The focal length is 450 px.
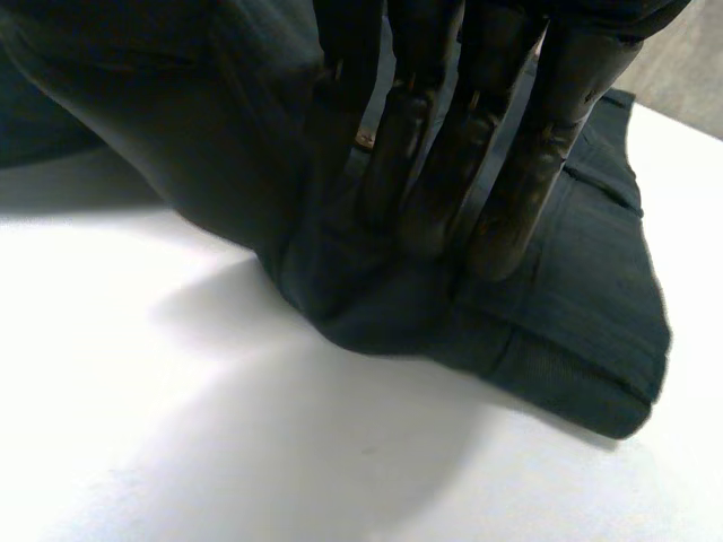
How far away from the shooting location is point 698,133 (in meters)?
0.496

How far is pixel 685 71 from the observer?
0.514 m

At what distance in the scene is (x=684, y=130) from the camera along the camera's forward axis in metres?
0.488

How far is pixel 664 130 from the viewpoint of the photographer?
45.0 centimetres

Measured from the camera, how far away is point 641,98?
1.809ft

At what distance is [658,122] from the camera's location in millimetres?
478

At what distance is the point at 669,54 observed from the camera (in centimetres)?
52.0
